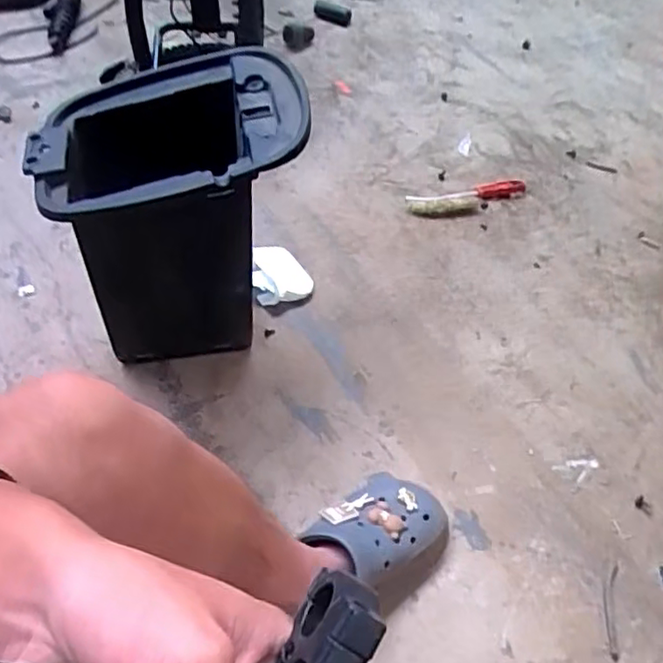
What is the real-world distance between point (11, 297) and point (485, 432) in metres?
0.705

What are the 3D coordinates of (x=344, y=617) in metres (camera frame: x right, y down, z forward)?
(0.004, 0.095, 0.216)

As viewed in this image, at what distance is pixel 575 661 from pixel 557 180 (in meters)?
0.811

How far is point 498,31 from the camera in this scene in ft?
4.803

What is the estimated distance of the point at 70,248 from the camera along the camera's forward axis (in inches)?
39.96

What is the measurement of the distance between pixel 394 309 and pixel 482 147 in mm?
446

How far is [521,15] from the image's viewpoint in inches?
57.73

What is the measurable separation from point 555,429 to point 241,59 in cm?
61.0

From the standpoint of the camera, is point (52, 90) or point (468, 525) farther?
point (52, 90)

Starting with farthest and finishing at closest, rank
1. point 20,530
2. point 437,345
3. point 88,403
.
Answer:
point 437,345 > point 88,403 > point 20,530

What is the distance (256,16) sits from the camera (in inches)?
41.54

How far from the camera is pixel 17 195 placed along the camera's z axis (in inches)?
41.88

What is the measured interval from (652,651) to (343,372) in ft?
1.597

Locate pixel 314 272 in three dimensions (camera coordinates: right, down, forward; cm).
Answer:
(-2.7, -9.3, 101.7)

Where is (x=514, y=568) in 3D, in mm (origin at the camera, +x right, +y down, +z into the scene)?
(211, 272, 740)

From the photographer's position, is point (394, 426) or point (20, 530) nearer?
point (20, 530)

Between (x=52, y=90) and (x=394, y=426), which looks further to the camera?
(x=52, y=90)

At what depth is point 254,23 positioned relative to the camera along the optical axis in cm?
108.1

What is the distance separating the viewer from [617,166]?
1.191m

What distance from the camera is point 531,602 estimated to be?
71.8 centimetres

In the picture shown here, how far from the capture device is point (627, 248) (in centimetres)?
107.7

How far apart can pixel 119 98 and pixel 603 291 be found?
763 millimetres

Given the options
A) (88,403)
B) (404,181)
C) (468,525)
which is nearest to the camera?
(88,403)
